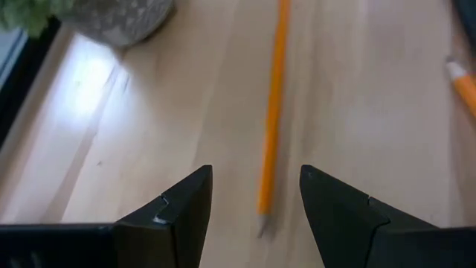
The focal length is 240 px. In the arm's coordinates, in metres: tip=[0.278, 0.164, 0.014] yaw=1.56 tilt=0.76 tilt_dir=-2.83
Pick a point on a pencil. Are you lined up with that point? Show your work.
Pencil: at (271, 127)
Going straight down, the gripper lands at: (272, 186)
Gap right in the image ≈ 0.001 m
Gap up in the image ≈ 0.034 m
Image right, in the arm's axes = (cos(yaw), sin(yaw)) = (cos(1.56), sin(1.56)) = (0.011, 1.000)
Image up, in the arm's axes = (-sin(yaw), cos(yaw)) = (-1.000, 0.011)
Move = gap right × image right + gap up × image up = 0.001 × (0.011, 1.000) + 0.034 × (-1.000, 0.011) = (-0.034, 0.001) m
New position = tip + move = (0.278, 0.164) + (-0.034, 0.001) = (0.244, 0.165) m
Distance to move = √((-0.034)² + 0.001²) = 0.034 m
Lined up (within 0.02 m)? 0.034 ≥ 0.02, so no
